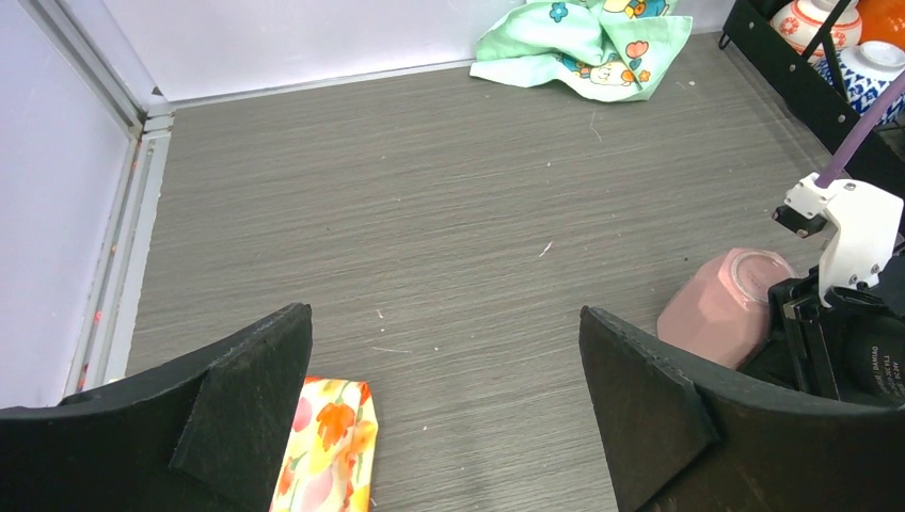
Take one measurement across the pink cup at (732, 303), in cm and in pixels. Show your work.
Physical span ~ 6.6 cm
Opposite edges: (688, 282), (767, 320)
Span in pixels = sqrt((767 - 688)**2 + (320 - 282)**2) = 88 px
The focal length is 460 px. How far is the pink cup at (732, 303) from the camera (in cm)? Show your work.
Distance from the camera = focal length * physical span / span in pixels = 460 * 6.6 / 88 = 34.5 cm
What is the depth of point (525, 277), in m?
0.471
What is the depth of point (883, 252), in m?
0.267
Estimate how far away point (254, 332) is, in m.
0.115
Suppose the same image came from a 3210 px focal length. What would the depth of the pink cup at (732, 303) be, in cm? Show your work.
Distance from the camera = focal length * physical span / span in pixels = 3210 * 6.6 / 88 = 240.8 cm
